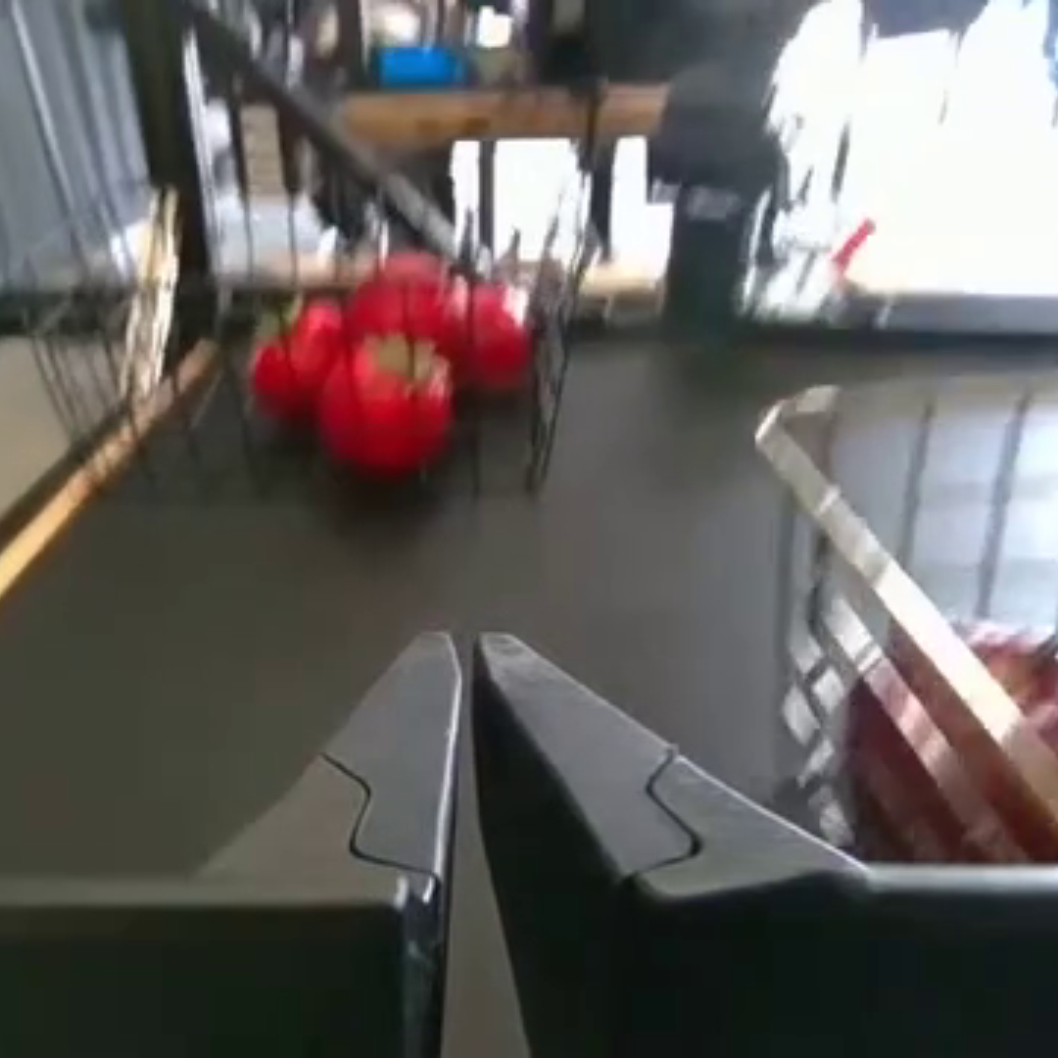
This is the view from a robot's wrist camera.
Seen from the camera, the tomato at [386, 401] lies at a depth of 19.7 inches.
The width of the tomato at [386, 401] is 2.8 inches.
